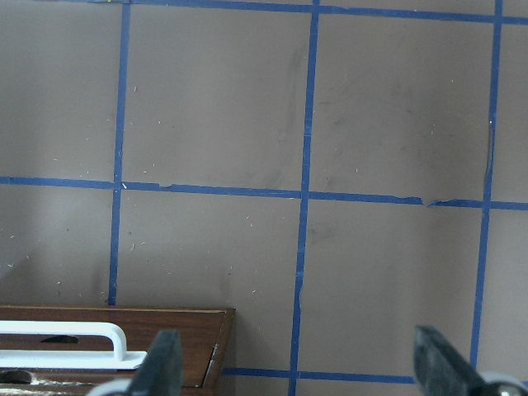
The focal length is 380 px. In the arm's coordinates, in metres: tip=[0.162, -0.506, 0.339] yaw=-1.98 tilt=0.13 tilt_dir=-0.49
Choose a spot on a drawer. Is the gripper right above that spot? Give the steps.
Drawer: pixel (200, 339)
Spot straight below the gripper: (275, 250)
Error right in the image ≈ -0.086 m
Error up in the image ≈ -0.084 m
Image right, in the arm's axes = (cos(yaw), sin(yaw)) = (cos(-1.98), sin(-1.98)) = (-0.398, -0.917)
Image up, in the arm's axes = (-sin(yaw), cos(yaw)) = (0.917, -0.398)
Move = error right * image right + error up * image up = -0.086 * (-0.398, -0.917) + (-0.084) * (0.917, -0.398) = (-0.043, 0.112) m
New position = tip + move = (0.162, -0.506) + (-0.043, 0.112) = (0.119, -0.394) m
Distance to move = sqrt((-0.043)^2 + 0.112^2) = 0.120 m
Lined up (within 0.02 m)? 0.120 >= 0.02, so no
